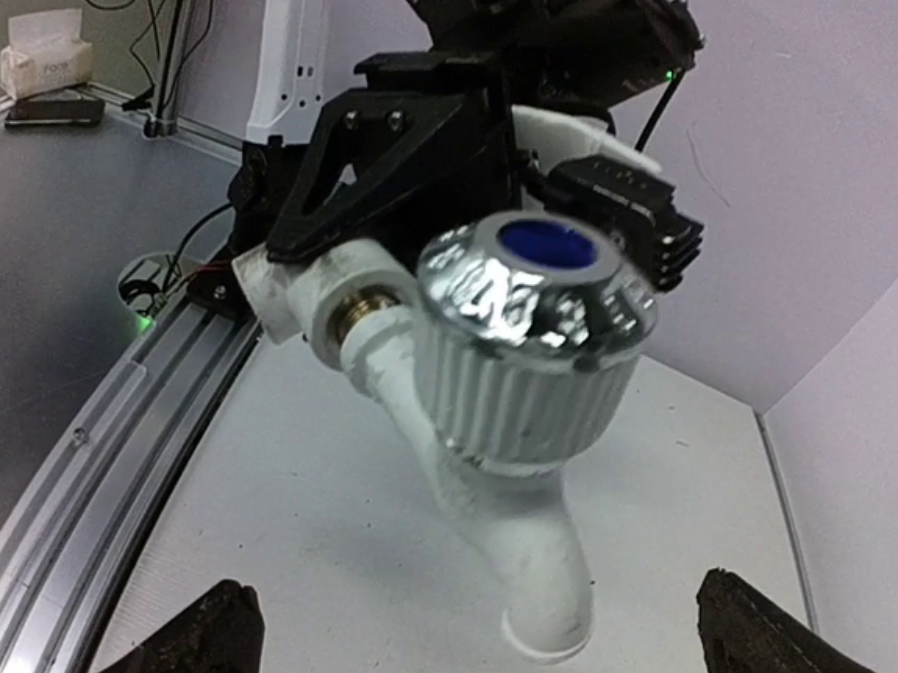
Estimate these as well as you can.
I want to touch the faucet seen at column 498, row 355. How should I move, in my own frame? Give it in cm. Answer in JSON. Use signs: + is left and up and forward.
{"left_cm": -0.1, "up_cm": 5.5, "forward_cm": 0.0}
